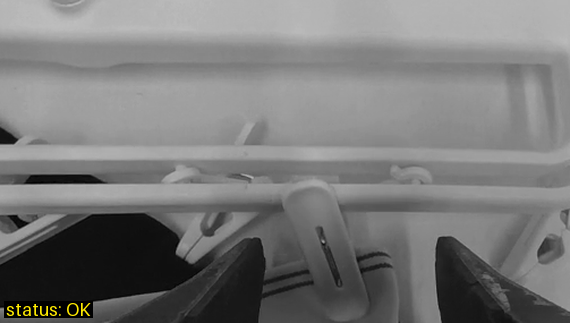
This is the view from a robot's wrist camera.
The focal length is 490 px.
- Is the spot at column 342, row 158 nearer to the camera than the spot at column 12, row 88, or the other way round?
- The spot at column 342, row 158.
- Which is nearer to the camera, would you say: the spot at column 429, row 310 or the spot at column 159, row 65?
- The spot at column 429, row 310.
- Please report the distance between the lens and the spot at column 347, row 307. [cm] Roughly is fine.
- Approximately 15cm.
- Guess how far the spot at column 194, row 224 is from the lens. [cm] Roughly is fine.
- Approximately 17cm.
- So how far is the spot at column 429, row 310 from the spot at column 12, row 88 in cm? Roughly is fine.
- Approximately 17cm.
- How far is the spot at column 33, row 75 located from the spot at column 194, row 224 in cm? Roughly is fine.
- Approximately 8cm.
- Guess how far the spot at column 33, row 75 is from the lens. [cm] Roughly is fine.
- Approximately 19cm.
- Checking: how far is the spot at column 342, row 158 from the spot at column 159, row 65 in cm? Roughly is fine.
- Approximately 9cm.
